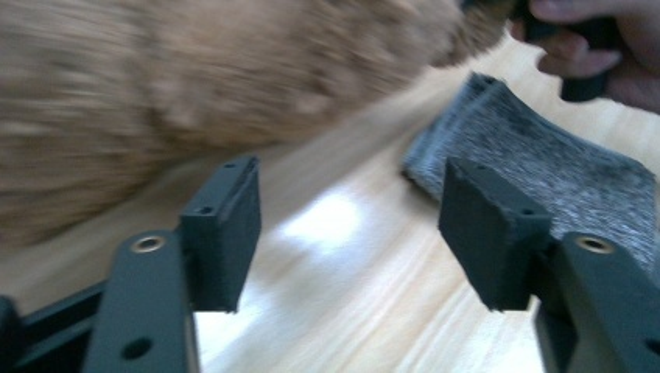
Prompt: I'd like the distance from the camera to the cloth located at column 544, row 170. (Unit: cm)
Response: roughly 23.1cm

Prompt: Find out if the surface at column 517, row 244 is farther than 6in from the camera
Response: no

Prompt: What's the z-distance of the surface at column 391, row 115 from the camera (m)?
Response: roughly 0.252m

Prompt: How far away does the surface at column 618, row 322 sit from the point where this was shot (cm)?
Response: roughly 5.2cm

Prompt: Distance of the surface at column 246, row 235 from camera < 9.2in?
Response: yes

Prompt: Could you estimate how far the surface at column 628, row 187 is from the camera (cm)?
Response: roughly 22.9cm

